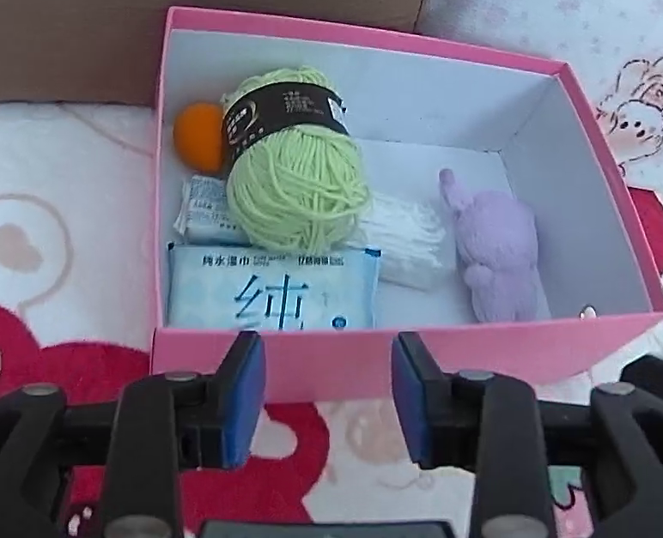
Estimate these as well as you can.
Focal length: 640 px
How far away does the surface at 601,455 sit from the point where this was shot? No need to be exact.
Around 9 cm.
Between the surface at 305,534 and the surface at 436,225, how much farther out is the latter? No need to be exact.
Around 37 cm.
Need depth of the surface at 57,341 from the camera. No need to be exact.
Around 34 cm.
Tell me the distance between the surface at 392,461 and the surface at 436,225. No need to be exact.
Around 16 cm.
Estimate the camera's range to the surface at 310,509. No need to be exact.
Around 34 cm.
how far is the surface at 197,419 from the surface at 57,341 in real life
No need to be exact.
Around 27 cm.
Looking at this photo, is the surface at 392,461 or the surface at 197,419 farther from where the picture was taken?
The surface at 392,461.
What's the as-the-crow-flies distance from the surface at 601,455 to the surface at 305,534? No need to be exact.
Around 5 cm.
